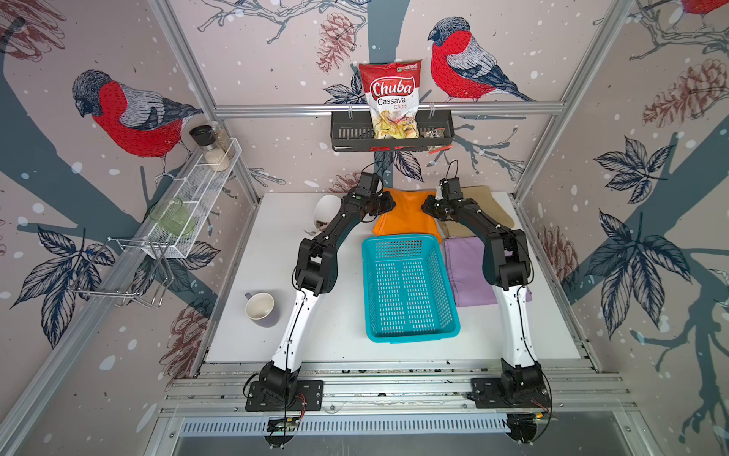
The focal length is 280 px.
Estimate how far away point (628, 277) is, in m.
0.75
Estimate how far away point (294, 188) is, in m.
1.25
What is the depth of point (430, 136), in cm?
91.6
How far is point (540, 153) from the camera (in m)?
1.07
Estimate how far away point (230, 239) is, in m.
1.15
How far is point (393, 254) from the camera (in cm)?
101.1
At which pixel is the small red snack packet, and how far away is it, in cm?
(445, 147), 91.0 cm
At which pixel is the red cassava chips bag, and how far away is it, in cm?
(393, 110), 85.2 cm
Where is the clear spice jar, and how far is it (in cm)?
(224, 140), 87.1 cm
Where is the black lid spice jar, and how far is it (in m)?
(216, 160), 0.844 m
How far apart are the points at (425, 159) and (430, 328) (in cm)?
66.3
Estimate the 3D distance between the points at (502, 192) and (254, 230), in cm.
108.7
